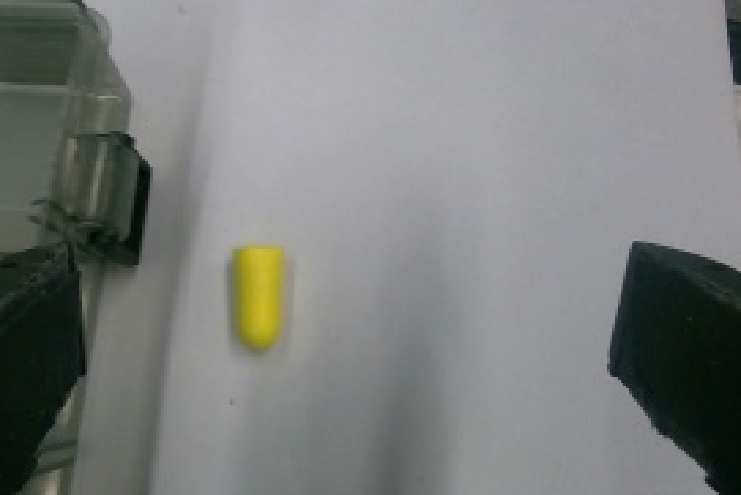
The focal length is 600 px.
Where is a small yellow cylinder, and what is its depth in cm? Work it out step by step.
Location: (258, 258)
Edges: (258, 247), (258, 348)
Size in pixels = 348 - 247 = 101 px
Real size ≈ 2.5 cm
Depth = focal length * real size / size in pixels = 600 * 2.5 / 101 = 14.9 cm
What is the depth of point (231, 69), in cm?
17.2
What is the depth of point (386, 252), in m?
0.158
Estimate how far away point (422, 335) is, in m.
0.153
